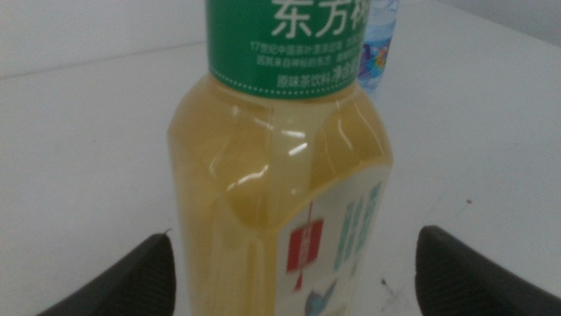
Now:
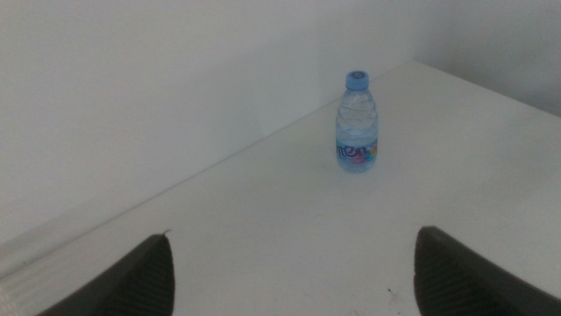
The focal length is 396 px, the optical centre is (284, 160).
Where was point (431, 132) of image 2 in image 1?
[467, 64]
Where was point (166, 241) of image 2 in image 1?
on the gripper
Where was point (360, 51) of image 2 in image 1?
out of view
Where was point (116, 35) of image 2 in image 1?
out of view
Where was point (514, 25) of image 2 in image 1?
out of view
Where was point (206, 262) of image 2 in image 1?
[43, 171]
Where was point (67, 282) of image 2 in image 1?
out of view
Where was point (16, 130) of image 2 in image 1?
out of view
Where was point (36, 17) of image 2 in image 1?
out of view
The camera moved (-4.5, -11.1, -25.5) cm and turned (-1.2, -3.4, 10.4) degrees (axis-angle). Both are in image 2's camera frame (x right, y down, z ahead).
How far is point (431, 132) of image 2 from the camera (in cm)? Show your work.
Match in image 1: (467, 64)
Lens distortion: small
Corrected for the turn = (467, 64) rotated by (1.2, 3.4, -10.4) degrees = (475, 18)
Parallax in y = 18 - 132 = -114 px
Pixels from centre = 18 - 160 = -142 px
Depth = (focal length * move down - pixels from centre * move ahead) / parallax = (396 * (-11.1) - (-142) * (-25.5)) / (-114) = (-4395.6 - 3621) / (-114) = -8016.6 / (-114) = 70.3 cm
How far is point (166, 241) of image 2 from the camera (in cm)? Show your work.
Match in image 1: it moves with the camera, so can't triangulate
Depth ≈ 11.3 cm
